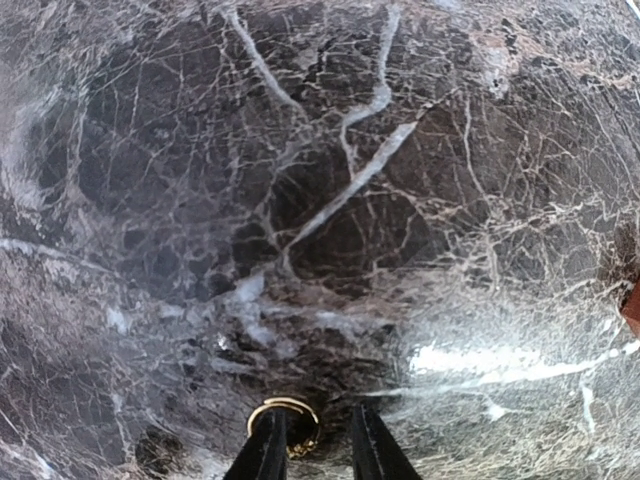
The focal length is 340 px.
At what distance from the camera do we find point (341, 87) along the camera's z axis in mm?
80

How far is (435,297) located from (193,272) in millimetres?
65

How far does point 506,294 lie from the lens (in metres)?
0.09

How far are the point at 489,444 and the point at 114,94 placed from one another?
165 mm

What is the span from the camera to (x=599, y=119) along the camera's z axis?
0.08 metres

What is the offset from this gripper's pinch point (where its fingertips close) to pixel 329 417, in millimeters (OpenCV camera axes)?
(3, -1, 2)

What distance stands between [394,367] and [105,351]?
0.294 feet

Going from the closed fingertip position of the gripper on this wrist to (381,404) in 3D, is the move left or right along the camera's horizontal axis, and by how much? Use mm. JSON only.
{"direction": "right", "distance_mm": 18}

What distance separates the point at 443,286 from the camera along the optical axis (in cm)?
8.7

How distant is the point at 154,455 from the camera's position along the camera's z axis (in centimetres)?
9.9

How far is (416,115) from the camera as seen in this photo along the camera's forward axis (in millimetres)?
81

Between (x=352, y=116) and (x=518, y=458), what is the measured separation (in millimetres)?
135

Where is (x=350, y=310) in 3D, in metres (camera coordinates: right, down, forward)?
(0.010, 0.018, 0.089)

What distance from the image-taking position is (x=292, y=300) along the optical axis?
3.48 inches

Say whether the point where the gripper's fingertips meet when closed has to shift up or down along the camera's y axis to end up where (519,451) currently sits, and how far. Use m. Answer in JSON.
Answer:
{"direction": "down", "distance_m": 0.026}

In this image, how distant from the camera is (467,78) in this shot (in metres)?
0.08

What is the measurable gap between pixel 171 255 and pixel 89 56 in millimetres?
67

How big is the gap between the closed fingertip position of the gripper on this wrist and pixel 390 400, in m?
0.02

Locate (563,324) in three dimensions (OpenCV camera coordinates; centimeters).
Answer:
(8.2, 2.7, 8.9)

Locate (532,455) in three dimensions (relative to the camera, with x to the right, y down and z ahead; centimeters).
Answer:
(8.7, 8.4, 9.7)

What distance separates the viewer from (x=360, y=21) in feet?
0.25

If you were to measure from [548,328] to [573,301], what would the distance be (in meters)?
0.01
